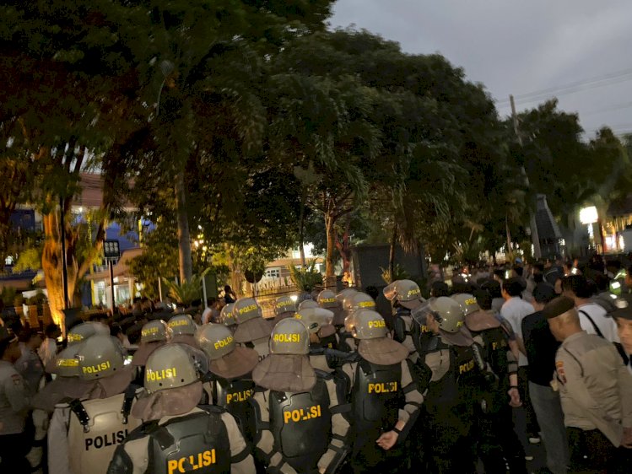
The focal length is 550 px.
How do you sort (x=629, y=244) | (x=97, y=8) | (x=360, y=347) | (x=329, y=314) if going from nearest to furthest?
1. (x=360, y=347)
2. (x=329, y=314)
3. (x=97, y=8)
4. (x=629, y=244)

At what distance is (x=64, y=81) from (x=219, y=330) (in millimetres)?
9056

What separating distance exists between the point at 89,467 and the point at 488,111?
2003 cm

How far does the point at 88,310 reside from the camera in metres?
20.5

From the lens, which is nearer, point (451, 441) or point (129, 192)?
point (451, 441)

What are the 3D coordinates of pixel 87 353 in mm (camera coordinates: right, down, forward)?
(-1627, 831, 3880)

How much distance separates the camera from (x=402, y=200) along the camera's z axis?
1681 centimetres

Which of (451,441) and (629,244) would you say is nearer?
(451,441)

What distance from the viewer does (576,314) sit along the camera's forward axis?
3.90 meters

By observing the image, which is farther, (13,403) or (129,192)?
(129,192)

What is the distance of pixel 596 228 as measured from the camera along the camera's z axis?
43018 mm

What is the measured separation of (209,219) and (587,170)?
96.1ft

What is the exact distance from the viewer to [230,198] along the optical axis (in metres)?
15.3

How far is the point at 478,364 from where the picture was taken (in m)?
5.21

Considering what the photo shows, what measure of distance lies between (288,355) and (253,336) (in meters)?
2.10

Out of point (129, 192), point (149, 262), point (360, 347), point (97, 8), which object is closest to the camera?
point (360, 347)

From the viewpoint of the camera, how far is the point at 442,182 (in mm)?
16081

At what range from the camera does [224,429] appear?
10.4 feet

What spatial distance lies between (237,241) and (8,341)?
14.3 m

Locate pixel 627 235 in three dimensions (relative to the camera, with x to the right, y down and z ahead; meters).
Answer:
(17.14, -0.07, 30.06)

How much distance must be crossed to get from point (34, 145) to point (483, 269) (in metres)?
16.1

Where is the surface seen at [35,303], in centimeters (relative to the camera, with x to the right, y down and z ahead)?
(-1271, 300, 2468)

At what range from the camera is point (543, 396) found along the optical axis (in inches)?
198
